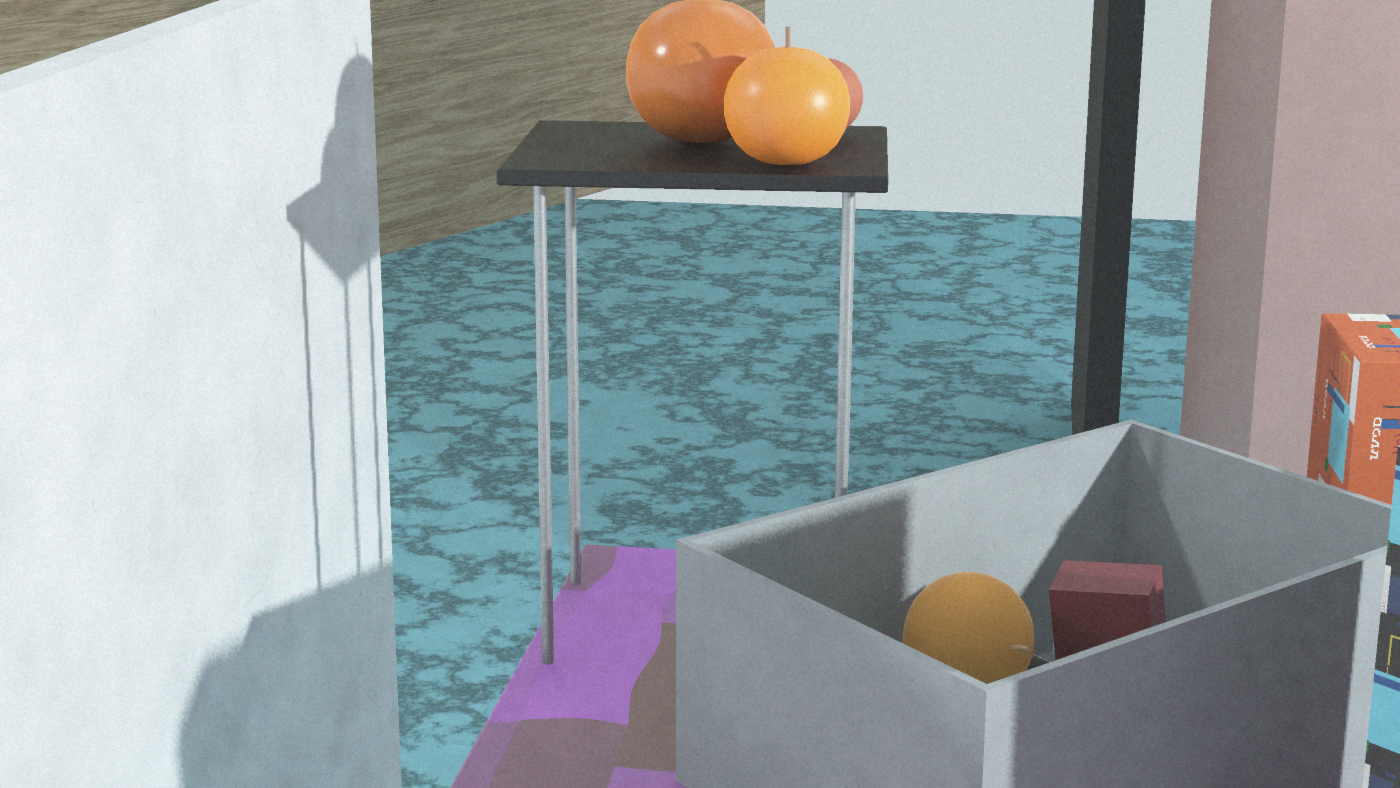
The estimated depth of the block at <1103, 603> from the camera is 1013 millimetres.
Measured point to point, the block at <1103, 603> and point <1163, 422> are 2954 millimetres apart.
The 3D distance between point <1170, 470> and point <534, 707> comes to 351 millimetres.
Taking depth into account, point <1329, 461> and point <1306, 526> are 110 millimetres apart.
